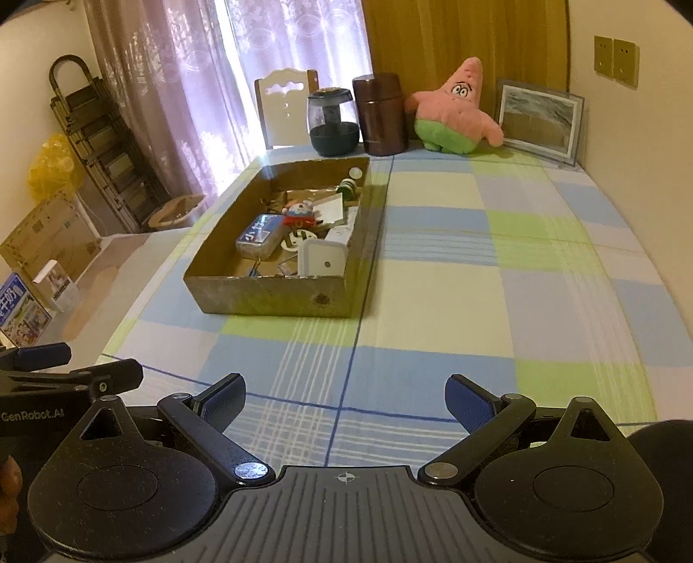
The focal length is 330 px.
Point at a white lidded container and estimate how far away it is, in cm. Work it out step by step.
Location: (323, 259)
Edges: (297, 257), (346, 257)
Size in the image = 346 - 297 = 49 px
True size ≈ 6.1 cm
Depth = focal length · true size / size in the image = 330 · 6.1 / 49 = 41.1 cm
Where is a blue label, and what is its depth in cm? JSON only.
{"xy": [259, 237], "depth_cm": 47.1}
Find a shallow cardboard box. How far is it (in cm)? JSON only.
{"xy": [269, 299], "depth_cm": 37.7}
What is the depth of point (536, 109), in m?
0.556
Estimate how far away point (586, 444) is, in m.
0.055
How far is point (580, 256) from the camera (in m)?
0.383
